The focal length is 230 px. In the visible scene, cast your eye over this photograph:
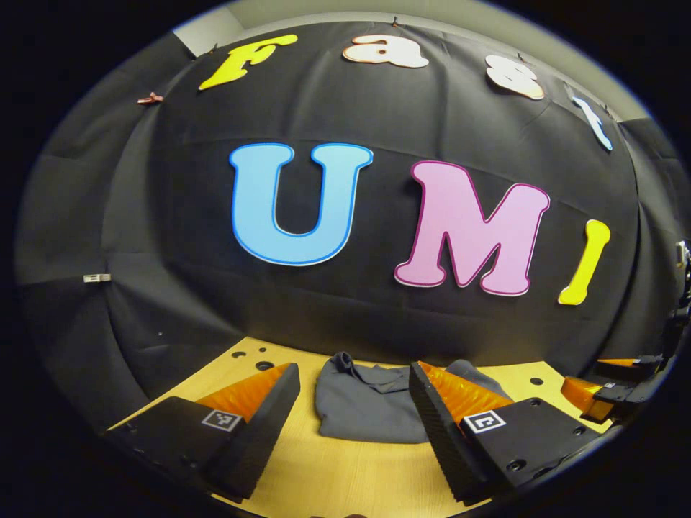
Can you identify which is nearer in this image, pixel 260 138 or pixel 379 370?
pixel 260 138

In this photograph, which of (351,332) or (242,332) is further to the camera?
(242,332)

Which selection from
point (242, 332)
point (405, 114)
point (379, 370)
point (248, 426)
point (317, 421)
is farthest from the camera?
point (242, 332)

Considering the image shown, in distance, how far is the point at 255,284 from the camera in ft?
1.865

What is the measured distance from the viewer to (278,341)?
2.175ft

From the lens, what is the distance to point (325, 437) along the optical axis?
319 millimetres

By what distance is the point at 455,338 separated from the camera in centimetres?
52.6

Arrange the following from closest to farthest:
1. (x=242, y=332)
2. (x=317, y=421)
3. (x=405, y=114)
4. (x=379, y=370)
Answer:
(x=317, y=421) < (x=405, y=114) < (x=379, y=370) < (x=242, y=332)

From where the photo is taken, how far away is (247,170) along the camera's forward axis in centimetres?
48.6

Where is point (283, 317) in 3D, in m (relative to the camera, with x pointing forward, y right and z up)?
(0.605, -0.174, -0.183)

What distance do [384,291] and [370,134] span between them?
41.2 centimetres

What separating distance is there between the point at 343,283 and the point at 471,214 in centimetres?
34.5

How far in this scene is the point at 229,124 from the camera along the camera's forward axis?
0.469 metres

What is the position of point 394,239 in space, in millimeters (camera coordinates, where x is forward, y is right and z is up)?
(493, 107, 50)

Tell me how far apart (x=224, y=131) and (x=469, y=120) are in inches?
24.99

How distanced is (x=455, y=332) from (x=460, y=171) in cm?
45.1

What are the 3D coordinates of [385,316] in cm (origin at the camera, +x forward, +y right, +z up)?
(53.9, 9.7, -16.0)

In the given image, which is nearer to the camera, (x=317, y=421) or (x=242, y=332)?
(x=317, y=421)

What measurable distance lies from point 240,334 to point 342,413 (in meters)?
0.480

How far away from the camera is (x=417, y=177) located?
456 millimetres

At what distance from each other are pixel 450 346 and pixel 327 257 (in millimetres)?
425

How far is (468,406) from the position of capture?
7.5cm

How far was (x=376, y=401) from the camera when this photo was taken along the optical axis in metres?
0.416
